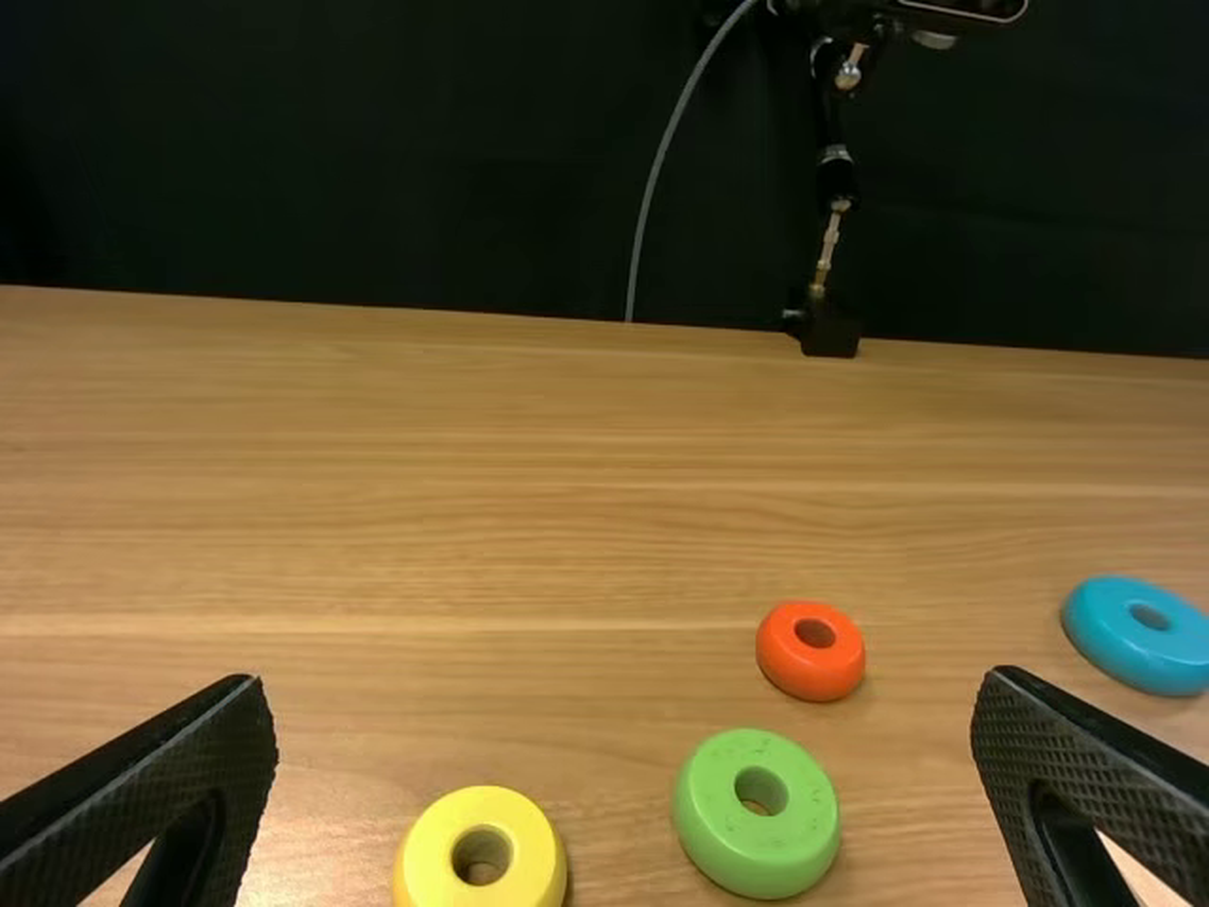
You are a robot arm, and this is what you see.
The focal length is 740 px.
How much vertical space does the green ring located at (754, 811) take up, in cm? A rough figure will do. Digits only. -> 2
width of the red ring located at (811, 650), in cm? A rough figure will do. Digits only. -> 4
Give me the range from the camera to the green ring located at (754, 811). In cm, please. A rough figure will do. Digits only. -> 24
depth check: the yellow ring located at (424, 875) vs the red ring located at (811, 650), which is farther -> red ring
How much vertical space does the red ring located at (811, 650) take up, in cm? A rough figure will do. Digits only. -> 2
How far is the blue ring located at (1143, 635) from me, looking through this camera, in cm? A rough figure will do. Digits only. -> 32
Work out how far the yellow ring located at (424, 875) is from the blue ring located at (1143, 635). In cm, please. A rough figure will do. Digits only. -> 31
